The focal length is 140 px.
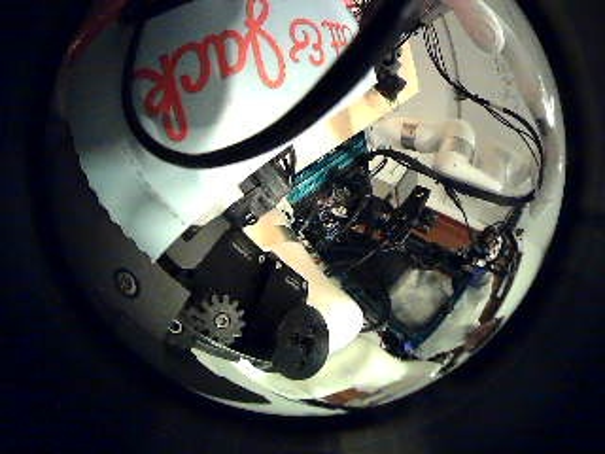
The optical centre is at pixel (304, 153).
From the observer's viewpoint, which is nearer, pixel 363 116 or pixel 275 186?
pixel 275 186

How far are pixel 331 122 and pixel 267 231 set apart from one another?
0.869ft

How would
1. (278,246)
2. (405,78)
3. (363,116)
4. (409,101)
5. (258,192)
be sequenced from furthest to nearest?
(409,101) > (405,78) > (363,116) > (258,192) > (278,246)

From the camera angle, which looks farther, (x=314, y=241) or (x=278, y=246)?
(x=314, y=241)

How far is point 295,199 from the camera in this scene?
38.9 cm

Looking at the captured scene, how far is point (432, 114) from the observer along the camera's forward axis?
0.839 metres

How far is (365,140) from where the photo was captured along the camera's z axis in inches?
18.04

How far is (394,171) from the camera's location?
1097 millimetres

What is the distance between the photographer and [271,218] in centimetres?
25.3

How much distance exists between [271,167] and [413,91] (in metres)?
0.656

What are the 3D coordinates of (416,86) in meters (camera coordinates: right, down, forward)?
(0.515, -0.309, 0.509)

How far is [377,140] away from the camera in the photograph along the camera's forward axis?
44.9 centimetres

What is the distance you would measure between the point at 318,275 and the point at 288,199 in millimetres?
230

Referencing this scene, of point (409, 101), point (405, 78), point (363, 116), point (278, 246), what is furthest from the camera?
point (409, 101)

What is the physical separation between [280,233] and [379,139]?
1.313ft

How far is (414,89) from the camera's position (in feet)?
1.649

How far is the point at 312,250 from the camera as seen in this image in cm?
57.5

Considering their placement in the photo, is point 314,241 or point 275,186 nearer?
point 275,186

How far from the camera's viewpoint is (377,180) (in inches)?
44.56

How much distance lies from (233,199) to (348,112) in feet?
1.075

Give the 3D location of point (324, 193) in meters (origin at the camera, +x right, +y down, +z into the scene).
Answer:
(0.061, 0.127, 0.436)

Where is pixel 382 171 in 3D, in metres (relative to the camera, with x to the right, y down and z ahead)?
(0.686, 0.158, 1.160)

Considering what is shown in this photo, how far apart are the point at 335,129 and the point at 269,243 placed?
0.275 m
